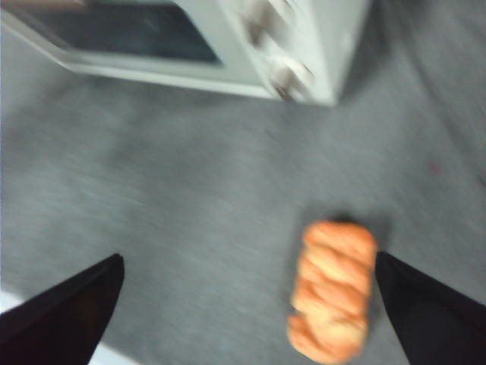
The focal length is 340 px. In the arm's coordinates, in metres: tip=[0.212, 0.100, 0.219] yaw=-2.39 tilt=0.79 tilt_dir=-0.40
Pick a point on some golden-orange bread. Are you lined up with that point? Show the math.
Golden-orange bread: pixel (328, 328)
Where the gripper would land if lowered vertically: (327, 284)
Gap right in the image: about -0.002 m
Gap up in the image: about -0.032 m
Image right, in the arm's axes = (cos(yaw), sin(yaw)) = (cos(-2.39), sin(-2.39)) = (-0.731, -0.683)
Image up, in the arm's axes = (-sin(yaw), cos(yaw)) = (0.683, -0.731)
Move = gap right * image right + gap up * image up = -0.002 * (-0.731, -0.683) + (-0.032) * (0.683, -0.731) = (-0.020, 0.025) m
Target = tip + move = (0.212, 0.100) + (-0.020, 0.025) = (0.192, 0.125) m
Distance to move = sqrt((-0.020)^2 + 0.025^2) = 0.032 m
Lined up (within 0.02 m)? 0.032 >= 0.02, so no
